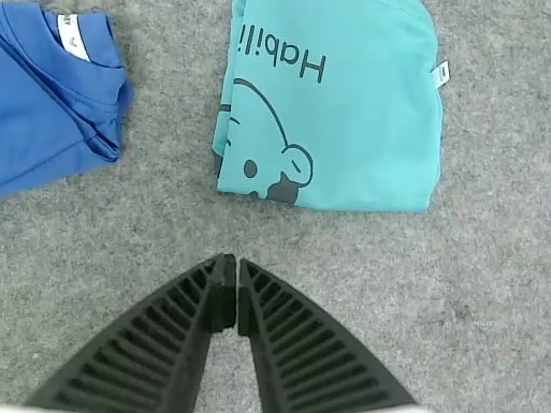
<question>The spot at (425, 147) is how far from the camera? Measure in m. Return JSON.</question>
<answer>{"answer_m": 0.328}</answer>
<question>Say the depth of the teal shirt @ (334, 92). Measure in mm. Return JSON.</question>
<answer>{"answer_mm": 322}</answer>
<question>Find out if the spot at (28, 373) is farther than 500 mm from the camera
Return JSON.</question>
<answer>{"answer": false}</answer>
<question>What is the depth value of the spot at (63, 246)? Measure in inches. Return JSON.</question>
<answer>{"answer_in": 11.0}</answer>
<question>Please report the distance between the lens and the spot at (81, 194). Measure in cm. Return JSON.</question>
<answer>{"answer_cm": 28.5}</answer>
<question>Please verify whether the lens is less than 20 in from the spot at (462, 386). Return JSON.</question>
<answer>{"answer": true}</answer>
